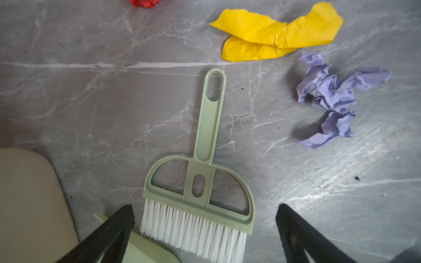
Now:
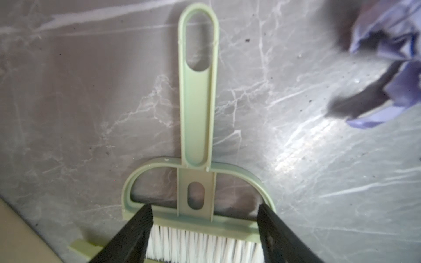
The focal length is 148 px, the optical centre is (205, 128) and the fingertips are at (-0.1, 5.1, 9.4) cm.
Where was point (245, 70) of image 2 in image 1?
[239, 104]
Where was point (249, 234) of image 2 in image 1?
[234, 223]
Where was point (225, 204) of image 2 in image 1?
[218, 197]
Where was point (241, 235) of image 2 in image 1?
[228, 223]
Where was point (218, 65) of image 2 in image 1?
[224, 99]
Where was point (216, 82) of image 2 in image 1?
[222, 109]
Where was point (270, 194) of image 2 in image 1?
[252, 193]
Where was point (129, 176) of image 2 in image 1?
[154, 164]
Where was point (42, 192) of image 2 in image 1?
[87, 169]
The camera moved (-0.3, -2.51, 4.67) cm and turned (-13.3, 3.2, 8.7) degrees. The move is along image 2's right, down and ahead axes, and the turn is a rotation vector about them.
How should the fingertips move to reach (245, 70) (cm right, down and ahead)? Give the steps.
In image 1: (239, 104)
Lens distortion: small
Without the rotation = (239, 104) rotated by (13.3, -3.2, -8.7) degrees = (226, 63)
Disparity in x = 226 − 245 = -19 px
Pixels from centre = 226 − 205 = 21 px
Depth = (focal length × move right − pixels from centre × move ahead) / disparity = (148 × (-0.3) − 21 × 4.67) / (-19) = (-44.4 − 98.07) / (-19) = -142.47 / (-19) = 7.5 cm
Right of the camera = (x − centre x) × depth / focal length = (245 − 205) × 7.5 / 148 = 2.0 cm
Down from the camera = (y − centre y) × depth / focal length = (70 − 128) × 7.5 / 148 = -2.9 cm
Offset = (right, down, depth) − fingertips = (2.0, -2.9, 7.5) − (-0.1, 5.1, 9.4) = (2.1, -8.0, -1.9) cm
Between the fingers? no
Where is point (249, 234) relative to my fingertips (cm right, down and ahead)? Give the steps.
In image 1: (234, 223)
Lens distortion: small
Without the rotation = (234, 223) rotated by (13.3, -3.2, -8.7) degrees = (233, 175)
Disparity in y = 175 − 234 = -59 px
Pixels from centre = 175 − 128 = 47 px
Depth = (focal length × move down − pixels from centre × move ahead) / disparity = (148 × (-2.51) − 47 × 4.67) / (-59) = (-371.48 − 219.49) / (-59) = -590.97 / (-59) = 10.0 cm
Right of the camera ≈ 3.0 cm
Down from the camera ≈ 6.7 cm
Offset = (right, down, depth) − fingertips = (3.0, 6.7, 10.0) − (-0.1, 5.1, 9.4) = (3.1, 1.6, 0.6) cm
Between the fingers? maybe
